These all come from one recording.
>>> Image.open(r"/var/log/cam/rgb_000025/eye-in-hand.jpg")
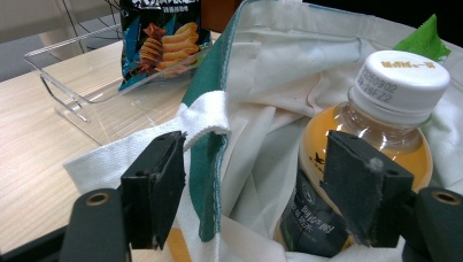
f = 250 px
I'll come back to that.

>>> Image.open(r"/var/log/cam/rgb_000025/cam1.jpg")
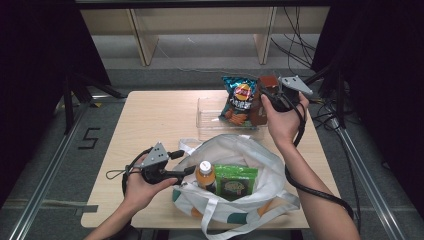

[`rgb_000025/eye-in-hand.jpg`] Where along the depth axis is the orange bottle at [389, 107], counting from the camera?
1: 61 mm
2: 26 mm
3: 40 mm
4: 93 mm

4

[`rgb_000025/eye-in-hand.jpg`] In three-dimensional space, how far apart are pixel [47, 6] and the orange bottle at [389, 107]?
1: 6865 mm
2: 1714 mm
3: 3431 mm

2

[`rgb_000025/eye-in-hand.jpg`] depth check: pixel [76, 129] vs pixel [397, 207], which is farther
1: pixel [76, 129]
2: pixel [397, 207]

1

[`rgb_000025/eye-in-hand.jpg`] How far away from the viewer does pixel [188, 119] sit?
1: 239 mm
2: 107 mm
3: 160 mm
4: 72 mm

2

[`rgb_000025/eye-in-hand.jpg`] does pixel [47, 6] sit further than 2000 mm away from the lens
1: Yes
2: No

2

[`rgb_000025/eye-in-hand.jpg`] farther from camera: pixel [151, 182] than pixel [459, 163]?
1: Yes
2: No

2

